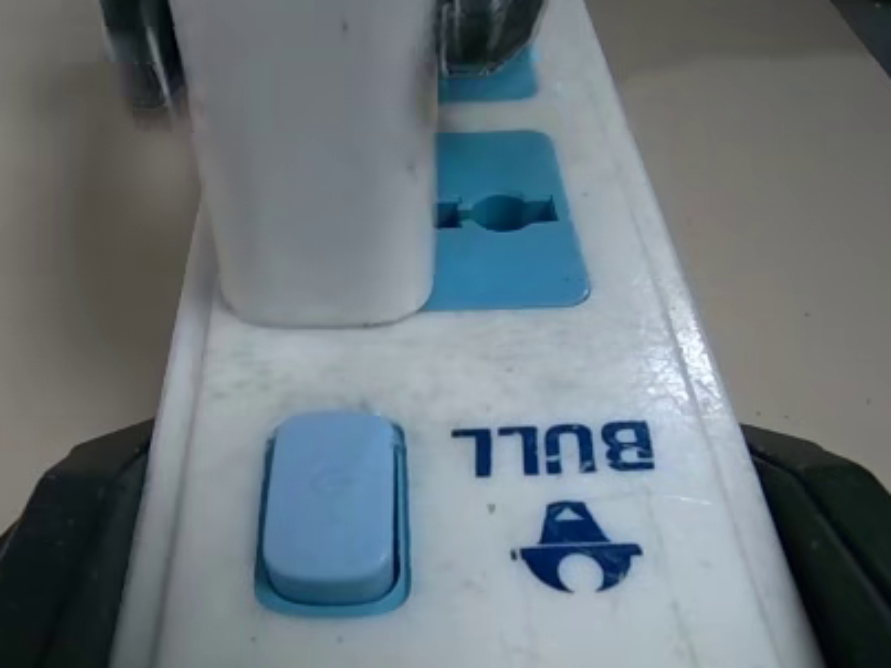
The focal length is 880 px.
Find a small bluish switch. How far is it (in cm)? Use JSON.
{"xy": [332, 467], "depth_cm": 7.7}
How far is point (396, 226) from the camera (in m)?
0.083
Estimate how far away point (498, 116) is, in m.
0.118
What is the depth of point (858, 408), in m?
0.123
